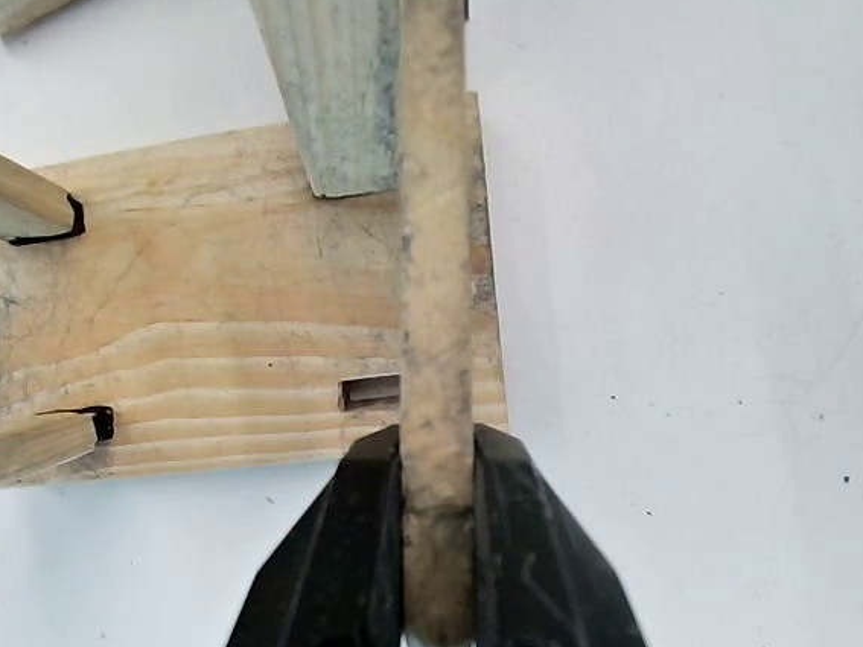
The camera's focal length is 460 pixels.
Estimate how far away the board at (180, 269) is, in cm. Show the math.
Actual size ≈ 12.4 cm
Edge pixels: (169, 144), (198, 470)
Size in the image = √((198 − 169)² + (470 − 144)²) = 327 px
Distance = focal length × actual size ÷ size in the image = 460 × 12.4 ÷ 327 = 17.4 cm
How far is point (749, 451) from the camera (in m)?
0.19
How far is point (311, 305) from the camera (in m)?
0.17
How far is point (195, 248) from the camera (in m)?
0.17
